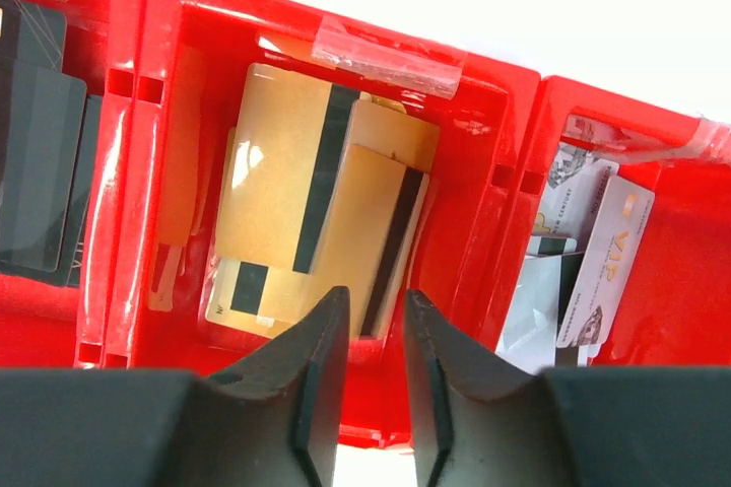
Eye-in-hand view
left or right: which way does the red tray at (x=525, y=132) go to reach the tan credit cards?
Answer:
left
Is the tan credit cards narrower than a width of 2 cm? (Y/N)
Answer:
N
